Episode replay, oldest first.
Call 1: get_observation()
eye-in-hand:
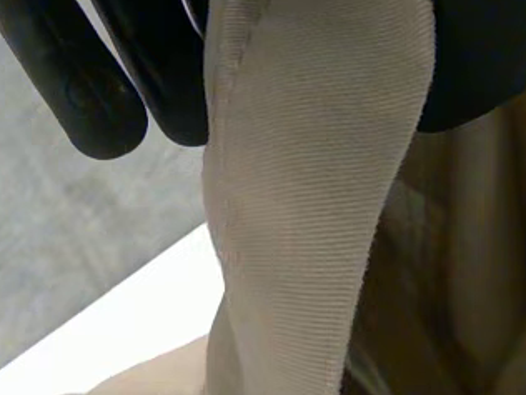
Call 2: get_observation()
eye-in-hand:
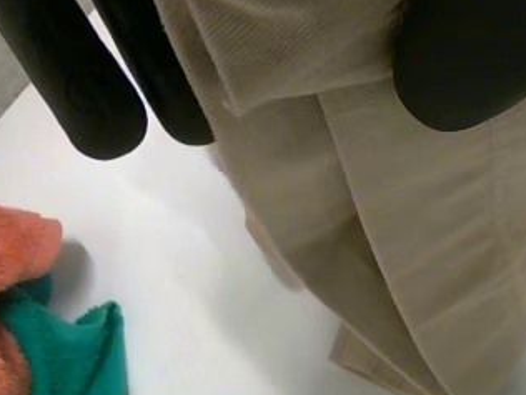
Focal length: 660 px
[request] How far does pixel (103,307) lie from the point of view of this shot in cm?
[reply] Somewhere near 34.8 cm.
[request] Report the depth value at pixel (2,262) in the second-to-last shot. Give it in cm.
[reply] 64.4 cm from the camera.
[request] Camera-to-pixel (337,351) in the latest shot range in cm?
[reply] About 26.2 cm.
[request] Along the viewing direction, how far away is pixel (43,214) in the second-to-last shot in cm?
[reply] It's roughly 66.2 cm from the lens.
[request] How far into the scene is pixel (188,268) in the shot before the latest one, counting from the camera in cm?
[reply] Roughly 68.3 cm from the viewpoint.
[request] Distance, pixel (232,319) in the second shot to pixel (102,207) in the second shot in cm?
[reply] About 15.5 cm, straight-line.
